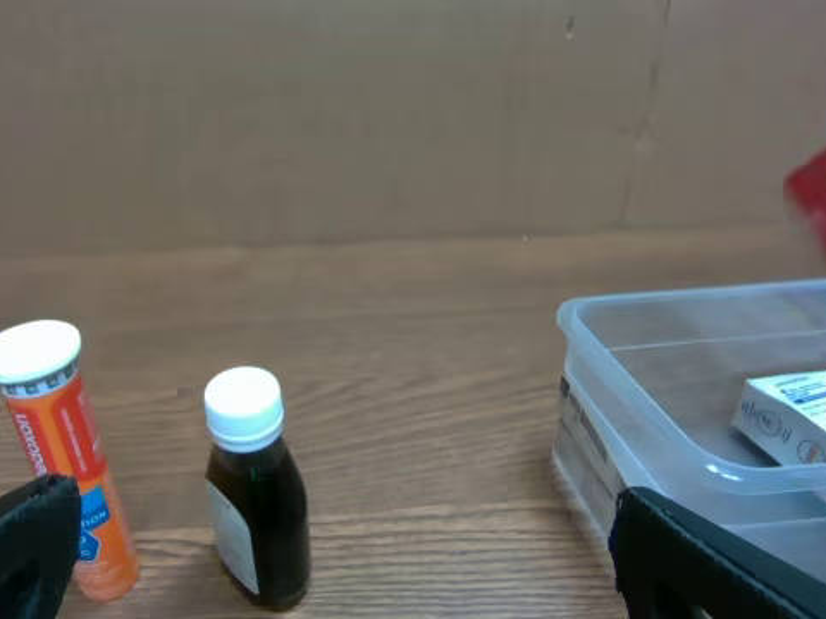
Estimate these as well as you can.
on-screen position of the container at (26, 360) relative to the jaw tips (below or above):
above
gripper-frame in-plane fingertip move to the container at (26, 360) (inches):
left by 4, then down by 1
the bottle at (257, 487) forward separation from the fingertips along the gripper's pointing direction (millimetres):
96
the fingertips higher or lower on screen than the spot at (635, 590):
higher
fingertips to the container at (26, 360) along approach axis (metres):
0.10
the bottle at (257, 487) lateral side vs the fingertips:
left
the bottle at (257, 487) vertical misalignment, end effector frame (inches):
down by 3
